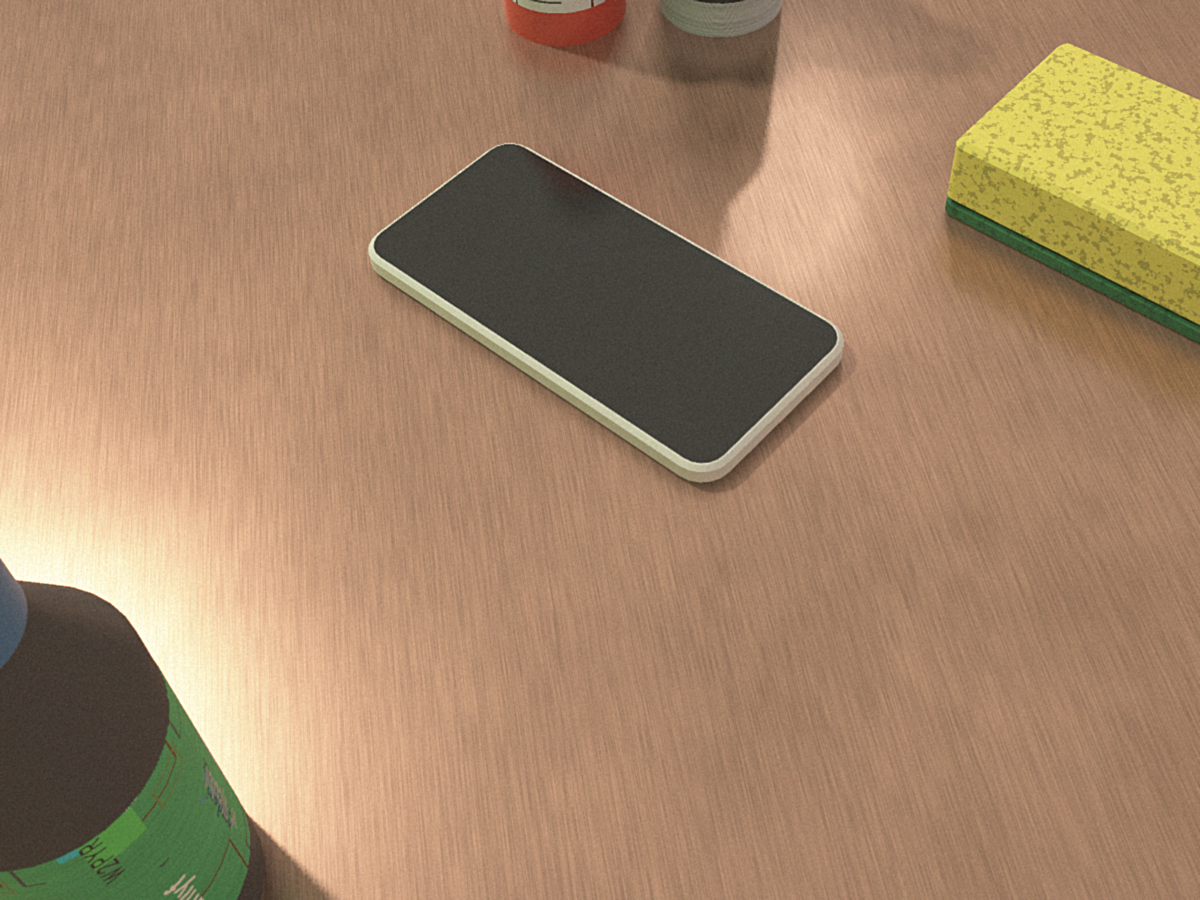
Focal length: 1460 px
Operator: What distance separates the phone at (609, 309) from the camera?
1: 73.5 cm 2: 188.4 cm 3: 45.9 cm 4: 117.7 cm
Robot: 3
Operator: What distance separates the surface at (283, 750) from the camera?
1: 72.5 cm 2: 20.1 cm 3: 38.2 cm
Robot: 3
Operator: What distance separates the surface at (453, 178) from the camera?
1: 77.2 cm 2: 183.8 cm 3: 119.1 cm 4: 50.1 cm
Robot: 4
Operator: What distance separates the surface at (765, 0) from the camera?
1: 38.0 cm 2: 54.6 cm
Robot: 2
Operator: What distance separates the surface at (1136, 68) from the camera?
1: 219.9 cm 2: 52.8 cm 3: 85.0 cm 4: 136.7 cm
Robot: 2
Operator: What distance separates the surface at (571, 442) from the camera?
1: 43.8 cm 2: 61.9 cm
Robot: 1
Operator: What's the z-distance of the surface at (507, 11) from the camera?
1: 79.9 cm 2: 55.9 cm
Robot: 2
